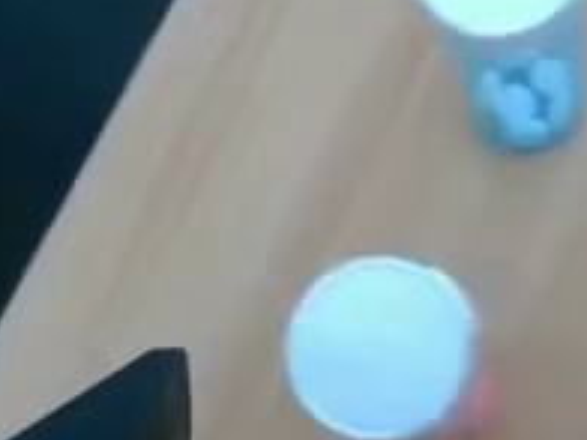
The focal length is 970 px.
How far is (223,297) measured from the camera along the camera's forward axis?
21.9cm

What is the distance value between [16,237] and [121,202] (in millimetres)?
67

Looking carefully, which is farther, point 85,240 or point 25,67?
point 25,67

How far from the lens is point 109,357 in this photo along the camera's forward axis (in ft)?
0.730

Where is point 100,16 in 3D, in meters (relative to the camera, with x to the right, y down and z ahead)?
(-0.057, -0.061, 0.298)

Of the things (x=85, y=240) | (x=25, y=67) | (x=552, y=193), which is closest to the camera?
(x=552, y=193)

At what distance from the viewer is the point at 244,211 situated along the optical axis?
22.3 centimetres

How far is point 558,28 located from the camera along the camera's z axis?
0.153 m

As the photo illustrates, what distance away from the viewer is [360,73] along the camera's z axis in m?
0.223

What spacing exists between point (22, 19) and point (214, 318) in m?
0.137

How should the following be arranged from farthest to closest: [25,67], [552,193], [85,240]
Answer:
[25,67] → [85,240] → [552,193]

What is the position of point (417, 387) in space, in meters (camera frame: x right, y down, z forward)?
(0.018, 0.024, 0.136)

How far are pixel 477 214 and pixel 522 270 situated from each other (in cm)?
1.6

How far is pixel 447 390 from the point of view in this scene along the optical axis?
0.135m

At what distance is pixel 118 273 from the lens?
227 mm

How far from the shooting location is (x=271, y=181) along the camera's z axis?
223 mm

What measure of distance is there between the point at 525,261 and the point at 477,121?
31mm

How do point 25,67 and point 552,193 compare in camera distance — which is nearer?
point 552,193

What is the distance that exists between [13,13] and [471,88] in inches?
6.99

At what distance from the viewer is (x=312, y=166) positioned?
221 millimetres

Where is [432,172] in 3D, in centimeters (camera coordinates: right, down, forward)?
(3.1, -1.1, 21.3)

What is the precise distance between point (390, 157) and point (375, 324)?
0.083 m
